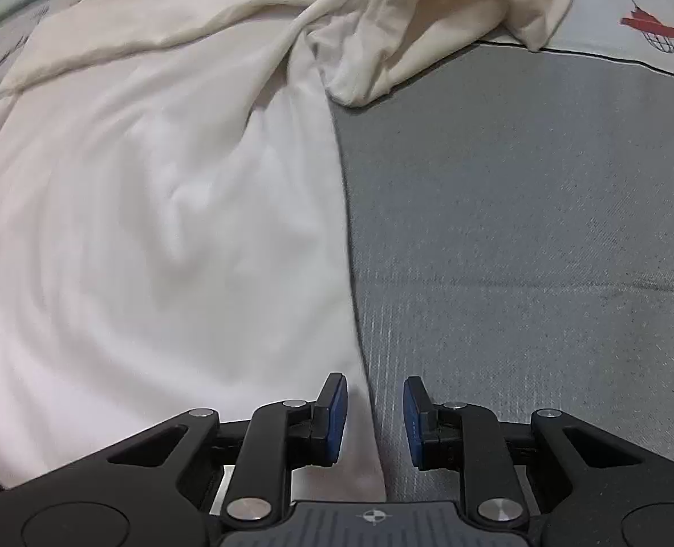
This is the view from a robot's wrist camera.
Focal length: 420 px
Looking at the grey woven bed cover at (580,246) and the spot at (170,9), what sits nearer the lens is the grey woven bed cover at (580,246).
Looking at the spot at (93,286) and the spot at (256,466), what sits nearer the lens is the spot at (256,466).
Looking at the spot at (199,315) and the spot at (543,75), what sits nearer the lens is the spot at (199,315).
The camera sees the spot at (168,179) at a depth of 10.1 inches.
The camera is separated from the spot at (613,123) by 9.4 inches.
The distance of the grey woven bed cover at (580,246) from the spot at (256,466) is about 8.2 inches.
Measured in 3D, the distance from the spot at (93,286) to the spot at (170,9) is 12.4 inches.
